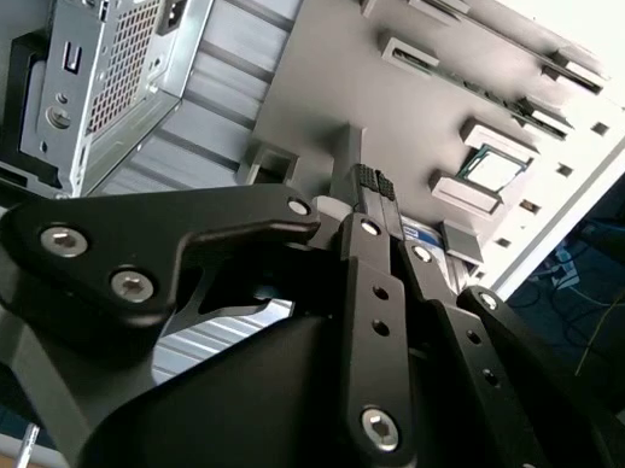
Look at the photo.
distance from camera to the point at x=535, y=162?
0.357 m.
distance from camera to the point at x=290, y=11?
0.323 m.
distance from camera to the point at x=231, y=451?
0.061 m.
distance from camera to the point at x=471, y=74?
0.328 m.
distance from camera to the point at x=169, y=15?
0.282 m.
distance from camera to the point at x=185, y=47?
0.334 m.
